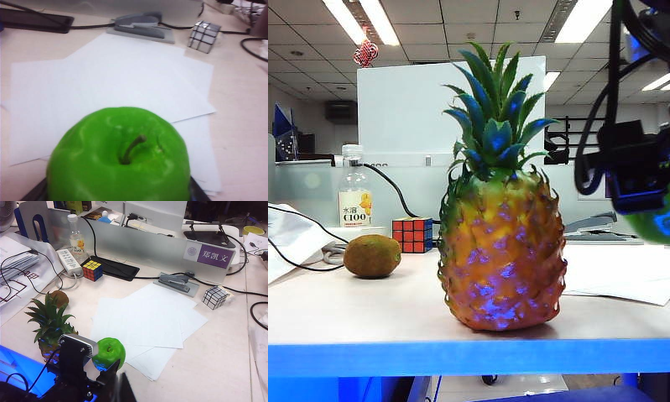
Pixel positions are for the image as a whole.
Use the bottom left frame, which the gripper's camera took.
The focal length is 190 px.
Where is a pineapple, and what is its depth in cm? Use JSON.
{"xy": [50, 322], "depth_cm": 41.2}
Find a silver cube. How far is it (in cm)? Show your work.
Pixel: (215, 297)
Edges: (206, 290), (223, 304)
Size in pixels = √((223 − 206)² + (304 − 290)²) = 22 px
Actual size ≈ 8.7 cm
Depth = focal length × actual size / size in pixels = 190 × 8.7 / 22 = 75.1 cm
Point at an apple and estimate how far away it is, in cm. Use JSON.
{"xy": [109, 353], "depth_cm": 43.2}
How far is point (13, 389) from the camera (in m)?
0.29
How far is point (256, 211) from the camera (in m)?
3.00
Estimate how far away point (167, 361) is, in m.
0.56
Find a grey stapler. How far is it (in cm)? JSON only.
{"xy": [175, 282], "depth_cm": 79.6}
